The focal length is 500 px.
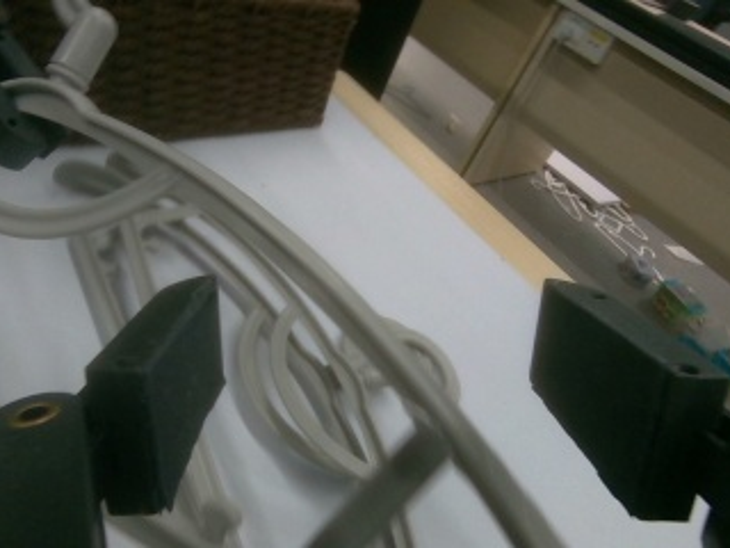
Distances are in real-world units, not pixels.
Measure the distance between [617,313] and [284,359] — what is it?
0.23m

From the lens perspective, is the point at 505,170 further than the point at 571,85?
Yes

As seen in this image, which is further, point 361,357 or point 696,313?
point 696,313

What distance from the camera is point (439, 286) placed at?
40.5 cm

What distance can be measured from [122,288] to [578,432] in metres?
0.27

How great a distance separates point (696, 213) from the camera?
1460 millimetres

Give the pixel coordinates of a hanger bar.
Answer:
[306, 284]

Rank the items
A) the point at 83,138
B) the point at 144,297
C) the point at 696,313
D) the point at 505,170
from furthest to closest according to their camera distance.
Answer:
the point at 505,170, the point at 696,313, the point at 83,138, the point at 144,297

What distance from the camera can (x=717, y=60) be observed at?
36.08 inches

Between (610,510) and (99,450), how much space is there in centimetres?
33.1

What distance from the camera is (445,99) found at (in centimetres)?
224.3

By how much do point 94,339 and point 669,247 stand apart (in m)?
2.48

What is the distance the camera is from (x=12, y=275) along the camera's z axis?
0.27 meters

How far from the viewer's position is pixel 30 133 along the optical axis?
16.0 centimetres

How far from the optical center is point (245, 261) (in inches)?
13.60

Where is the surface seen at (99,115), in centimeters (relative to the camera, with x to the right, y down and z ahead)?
(-8.8, -5.2, 15.7)

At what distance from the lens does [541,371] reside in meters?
0.10

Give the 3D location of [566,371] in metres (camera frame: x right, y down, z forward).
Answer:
(0.036, 0.017, 0.091)
